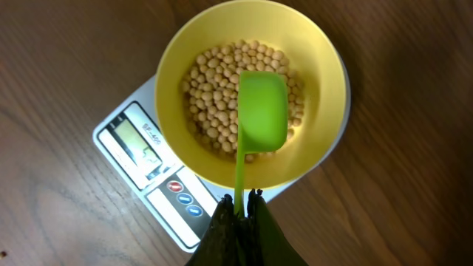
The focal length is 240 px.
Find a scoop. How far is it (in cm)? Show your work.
Position in the image: (261, 91)
Opposite edges: (238, 143), (282, 145)
Size in the image = √((282 − 238)² + (145 − 143)²) = 44 px
True size ≈ 2.2 cm
Depth = focal length × true size ÷ size in the image = 240 × 2.2 ÷ 44 = 12.0 cm
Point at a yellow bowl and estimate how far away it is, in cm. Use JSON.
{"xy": [261, 21], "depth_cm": 15.8}
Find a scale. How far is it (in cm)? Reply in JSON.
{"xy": [179, 198], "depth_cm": 22.1}
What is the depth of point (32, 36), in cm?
23.1
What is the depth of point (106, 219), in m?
0.244
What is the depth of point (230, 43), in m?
0.179
